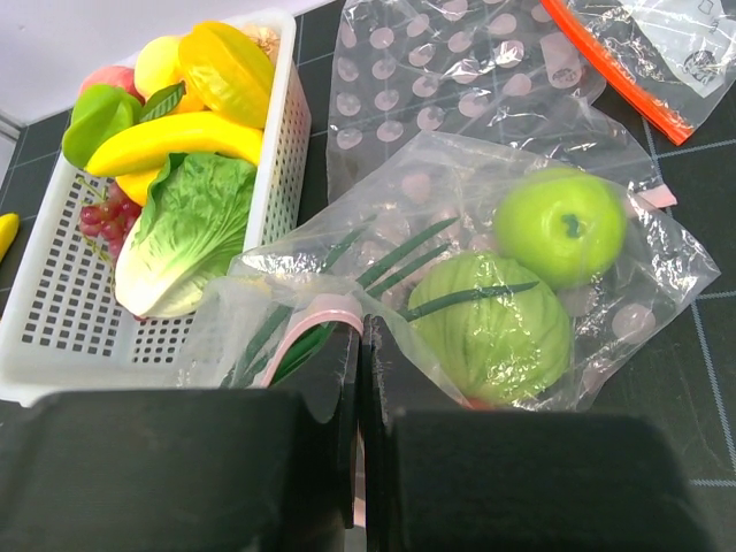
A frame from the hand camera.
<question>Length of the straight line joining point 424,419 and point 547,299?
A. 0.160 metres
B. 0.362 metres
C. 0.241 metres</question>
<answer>C. 0.241 metres</answer>
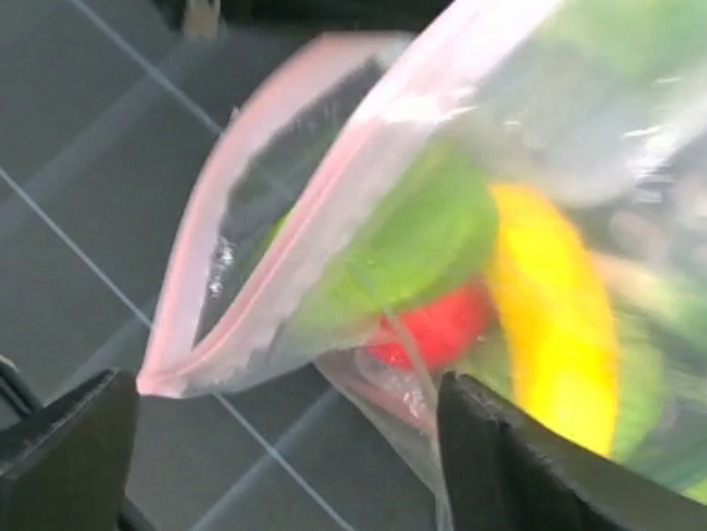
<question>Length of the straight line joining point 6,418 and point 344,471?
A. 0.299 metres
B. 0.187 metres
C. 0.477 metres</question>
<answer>B. 0.187 metres</answer>
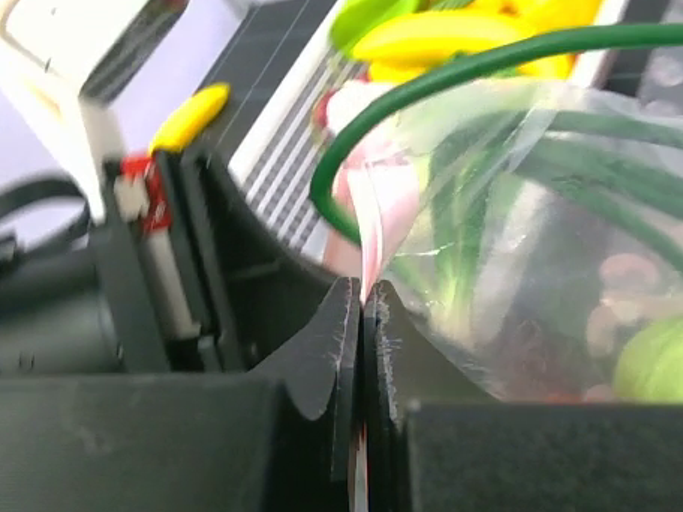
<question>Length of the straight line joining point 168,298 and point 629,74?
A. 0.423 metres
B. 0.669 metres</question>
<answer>A. 0.423 metres</answer>
